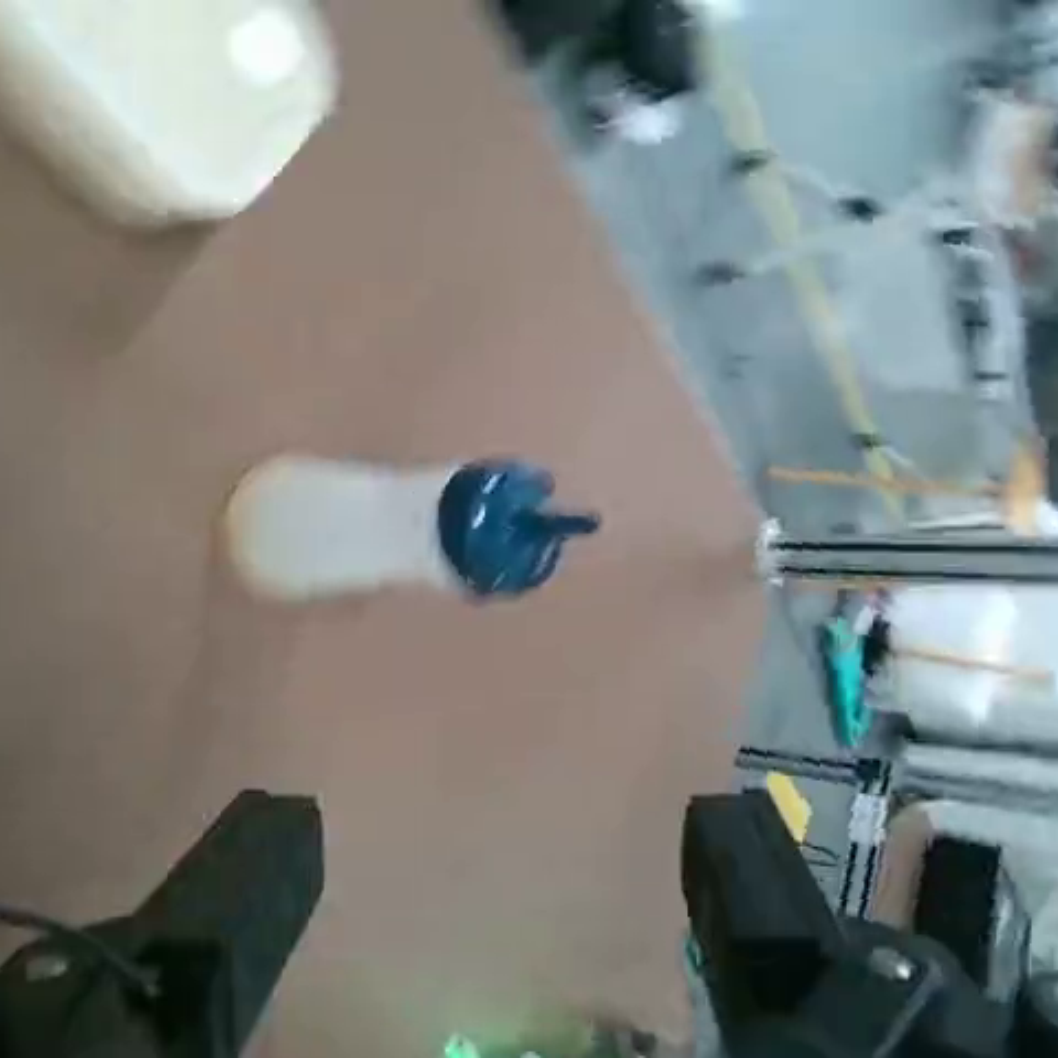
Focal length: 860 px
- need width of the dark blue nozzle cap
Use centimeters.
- Approximately 6.0 centimetres
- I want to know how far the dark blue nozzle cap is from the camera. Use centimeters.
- Approximately 34.8 centimetres
